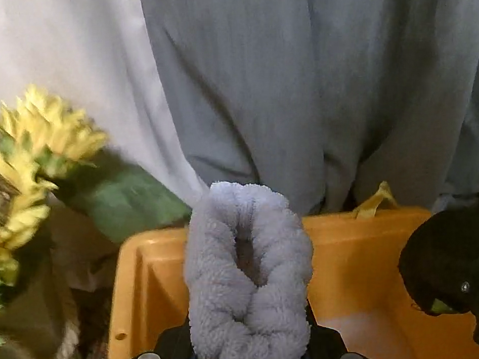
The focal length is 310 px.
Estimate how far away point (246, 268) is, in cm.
11.9
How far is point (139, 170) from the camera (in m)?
0.264
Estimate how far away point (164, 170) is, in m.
0.302
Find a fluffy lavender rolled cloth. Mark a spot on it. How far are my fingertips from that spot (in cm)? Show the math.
Where the fingertips would meet: pixel (249, 304), depth ~ 13.1 cm
Fluffy lavender rolled cloth: pixel (247, 284), depth ~ 9.9 cm
Ahead = object depth - fingertip depth = 9.9 - 13.1 = -3.2 cm
Right of the fingertips ~ 0.0 cm
Down from the fingertips ~ -1.5 cm
Total distance = sqrt(ahead**2 + right**2 + down**2) = sqrt((-3.2)**2 + 0.0**2 + (-1.5)**2) = 3.5 cm
